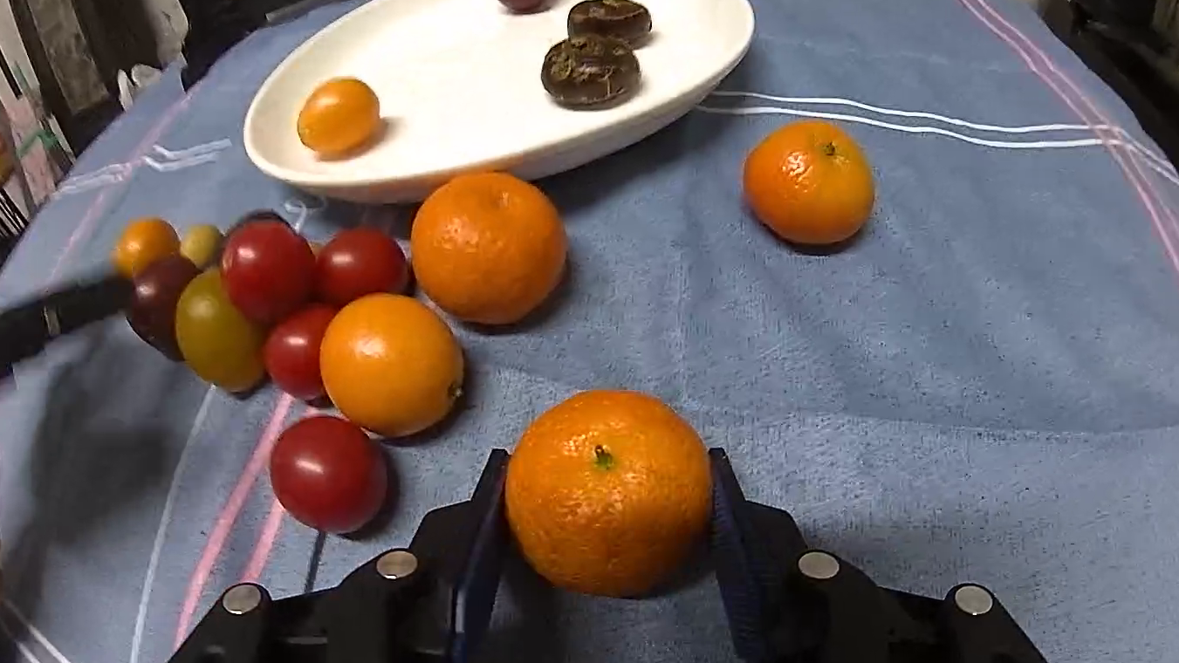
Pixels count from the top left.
Operator: Which of the two, the small orange tomato near (337, 121) or the small orange fruit near (608, 483), is further from the camera?
Robot: the small orange tomato
Operator: For my lab report, what is the width of the small orange fruit near (608, 483)?
Robot: 4 centimeters
